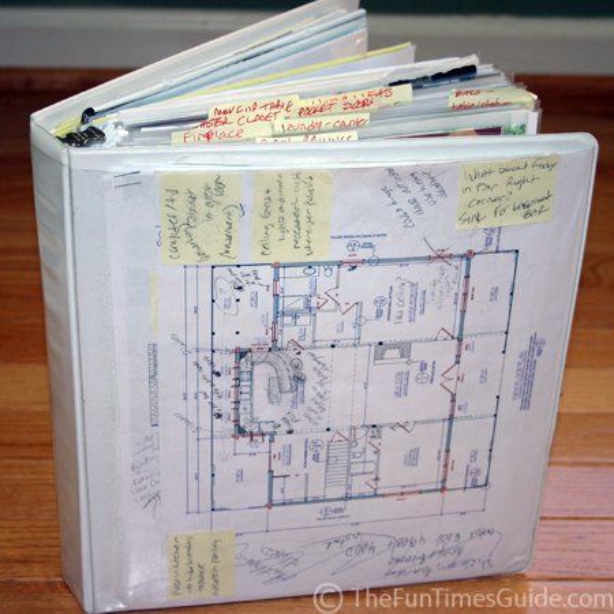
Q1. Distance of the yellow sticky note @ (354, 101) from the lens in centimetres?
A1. 81.4 cm

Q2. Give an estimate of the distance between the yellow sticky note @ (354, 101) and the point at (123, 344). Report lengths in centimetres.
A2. 16.4 cm

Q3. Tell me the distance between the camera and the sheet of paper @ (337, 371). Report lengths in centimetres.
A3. 83.3 cm

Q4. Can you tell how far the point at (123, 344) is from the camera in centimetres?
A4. 80.5 cm

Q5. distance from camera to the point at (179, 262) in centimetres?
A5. 79.2 cm

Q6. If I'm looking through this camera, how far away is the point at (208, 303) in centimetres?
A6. 80.4 cm

